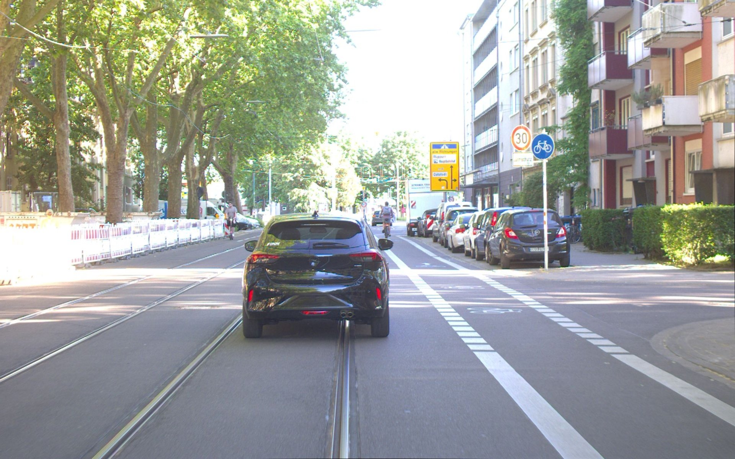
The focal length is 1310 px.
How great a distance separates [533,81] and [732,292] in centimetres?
5774

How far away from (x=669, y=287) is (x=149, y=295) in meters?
9.35

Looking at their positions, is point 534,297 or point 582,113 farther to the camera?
point 582,113

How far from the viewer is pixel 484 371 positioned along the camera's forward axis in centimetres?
1228

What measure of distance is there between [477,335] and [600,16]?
1678 inches

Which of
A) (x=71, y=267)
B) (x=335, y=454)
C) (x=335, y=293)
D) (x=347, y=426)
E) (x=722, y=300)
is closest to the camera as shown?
(x=335, y=454)

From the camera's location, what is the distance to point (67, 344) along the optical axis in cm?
1471

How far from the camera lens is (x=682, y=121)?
126 feet

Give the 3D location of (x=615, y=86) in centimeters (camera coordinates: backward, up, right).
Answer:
(-5317, 557, 1017)

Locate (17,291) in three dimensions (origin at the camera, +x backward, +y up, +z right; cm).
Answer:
(-2428, -123, -644)

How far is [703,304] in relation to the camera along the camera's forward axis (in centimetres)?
1992

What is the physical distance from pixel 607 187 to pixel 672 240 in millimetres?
24522

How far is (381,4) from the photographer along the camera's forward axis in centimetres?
7337

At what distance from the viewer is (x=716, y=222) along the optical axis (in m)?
28.3

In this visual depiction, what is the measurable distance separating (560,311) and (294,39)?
51.6 metres

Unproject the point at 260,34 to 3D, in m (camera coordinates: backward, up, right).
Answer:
(-70.36, 10.14, -5.59)

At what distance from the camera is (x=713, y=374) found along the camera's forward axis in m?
12.4

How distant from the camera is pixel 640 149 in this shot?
164ft

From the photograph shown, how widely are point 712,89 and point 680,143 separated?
28.6ft

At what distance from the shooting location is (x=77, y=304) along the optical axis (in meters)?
20.8

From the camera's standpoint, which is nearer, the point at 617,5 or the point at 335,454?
the point at 335,454

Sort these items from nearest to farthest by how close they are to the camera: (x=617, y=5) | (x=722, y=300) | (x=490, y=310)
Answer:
(x=490, y=310) → (x=722, y=300) → (x=617, y=5)

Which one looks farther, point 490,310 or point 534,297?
point 534,297
